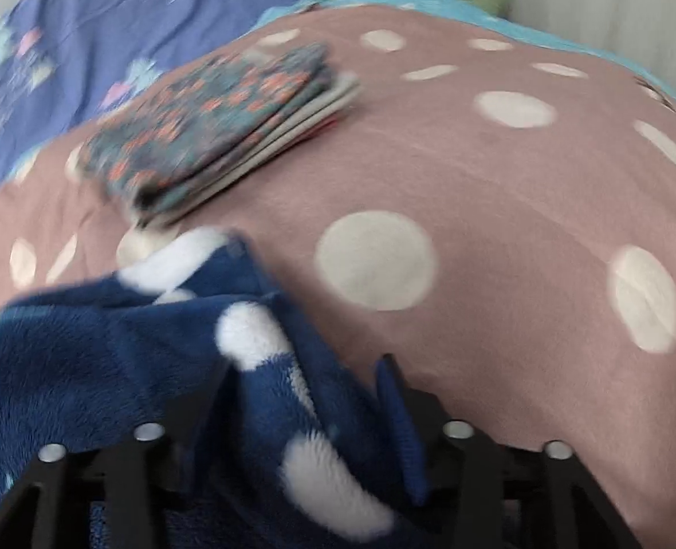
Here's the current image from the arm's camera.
Which object lies further away from the lens, the spot at pixel column 466, row 42 or the spot at pixel column 490, row 250? -> The spot at pixel column 466, row 42 is further away.
Is the spot at pixel column 352, row 394 more in the foreground than the spot at pixel column 526, row 335? -> yes
What's the camera depth reading for the spot at pixel column 59, row 429? -> About 90 millimeters from the camera.
